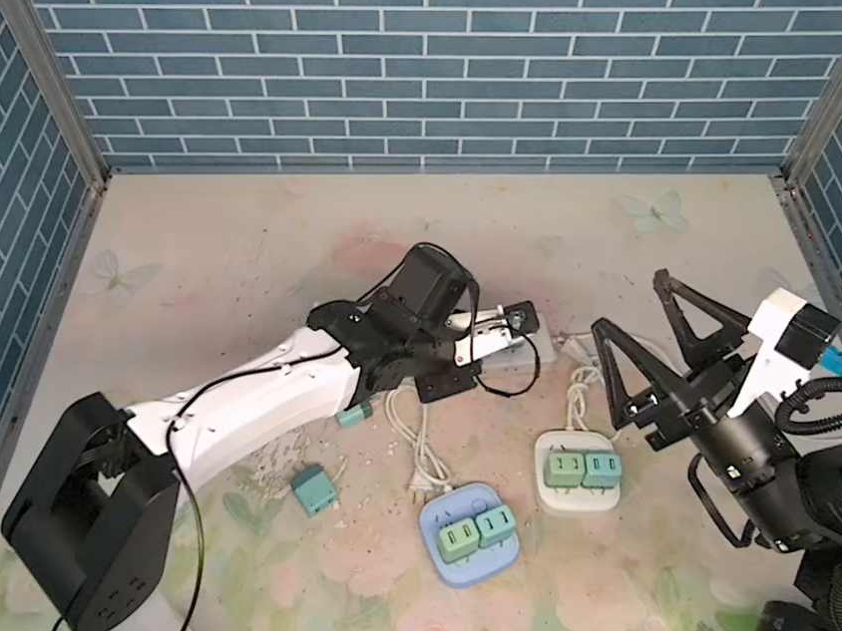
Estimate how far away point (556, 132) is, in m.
1.214
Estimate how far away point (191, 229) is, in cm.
116.0
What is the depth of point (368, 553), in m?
0.847
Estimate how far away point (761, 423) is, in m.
0.530
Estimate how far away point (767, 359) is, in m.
0.495
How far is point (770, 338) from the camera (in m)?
0.493
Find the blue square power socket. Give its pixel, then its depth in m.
(495, 562), 0.813 m
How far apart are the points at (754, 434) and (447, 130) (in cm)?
77.9
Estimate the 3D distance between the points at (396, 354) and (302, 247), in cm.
54.2
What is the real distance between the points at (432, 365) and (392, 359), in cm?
11.9
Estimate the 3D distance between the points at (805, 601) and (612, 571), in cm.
34.2
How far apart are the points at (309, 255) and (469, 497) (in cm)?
43.9
